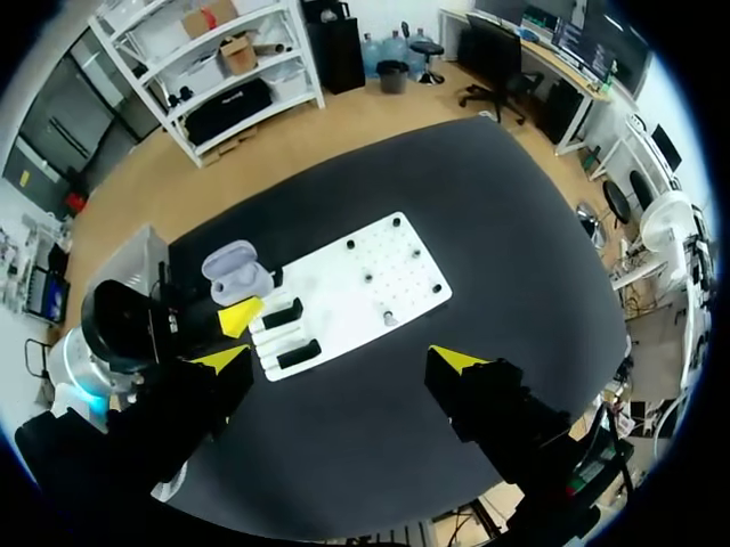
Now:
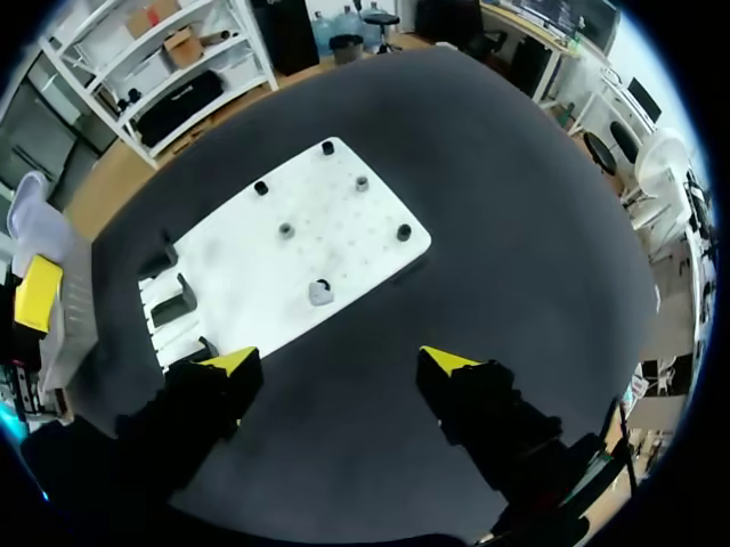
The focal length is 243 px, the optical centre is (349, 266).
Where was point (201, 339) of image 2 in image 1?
[313, 340]
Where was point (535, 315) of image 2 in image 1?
[509, 345]
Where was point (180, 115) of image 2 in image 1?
[229, 120]
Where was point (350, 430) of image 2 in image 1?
[392, 400]
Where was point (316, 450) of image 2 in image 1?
[369, 413]
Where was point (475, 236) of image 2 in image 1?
[478, 293]
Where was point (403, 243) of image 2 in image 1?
[435, 294]
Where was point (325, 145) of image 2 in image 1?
[395, 220]
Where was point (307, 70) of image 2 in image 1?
[353, 91]
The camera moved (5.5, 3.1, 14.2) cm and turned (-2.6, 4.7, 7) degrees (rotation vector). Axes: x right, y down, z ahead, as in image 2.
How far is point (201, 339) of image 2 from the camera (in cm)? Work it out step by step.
Same point in image 1: (313, 340)
Lens distortion: too large to triangulate
Depth ≈ 15.6 cm
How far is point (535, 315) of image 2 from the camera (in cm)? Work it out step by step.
Same point in image 1: (509, 345)
Lens distortion: too large to triangulate
Depth ≈ 17.2 cm
